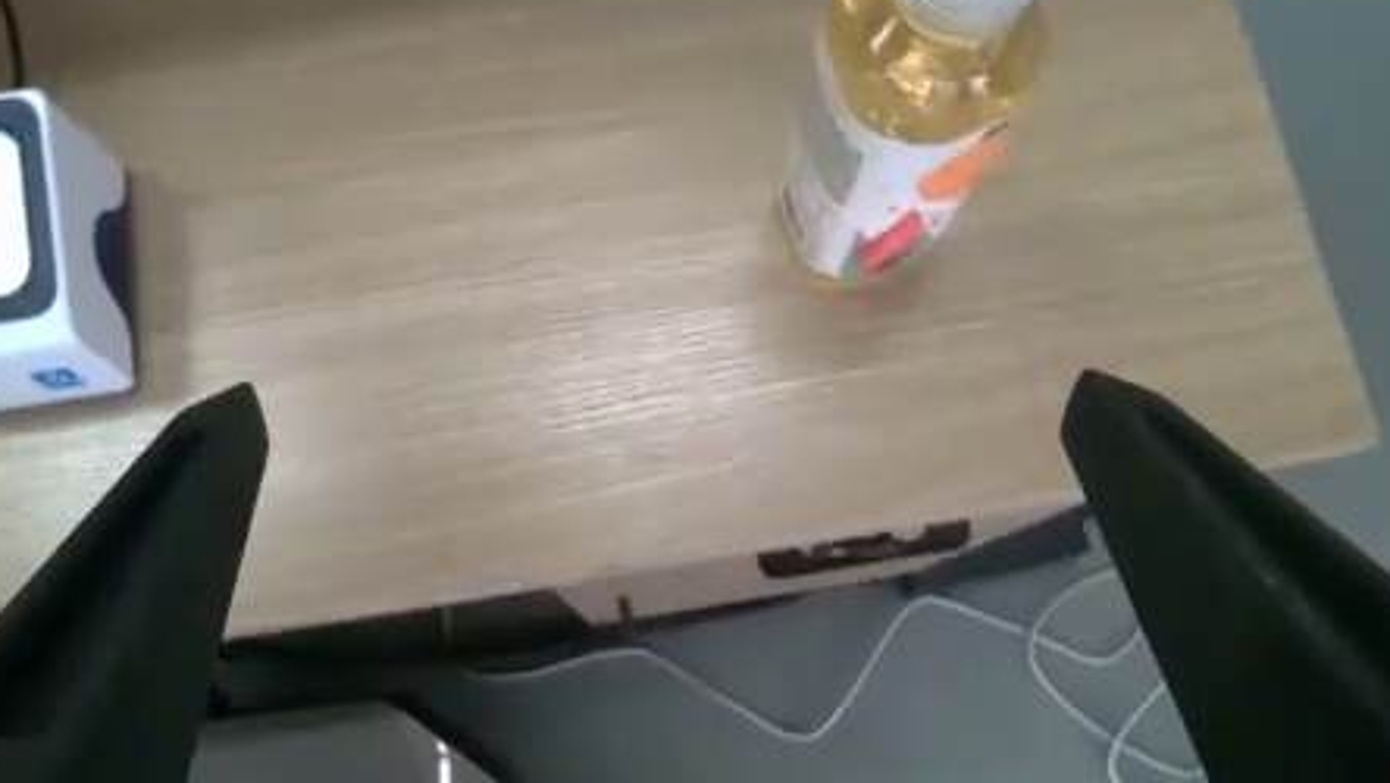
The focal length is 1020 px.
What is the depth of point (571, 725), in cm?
115.3
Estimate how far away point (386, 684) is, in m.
1.16
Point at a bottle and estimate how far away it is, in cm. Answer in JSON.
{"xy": [934, 36], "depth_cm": 29.1}
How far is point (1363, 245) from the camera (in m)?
1.24
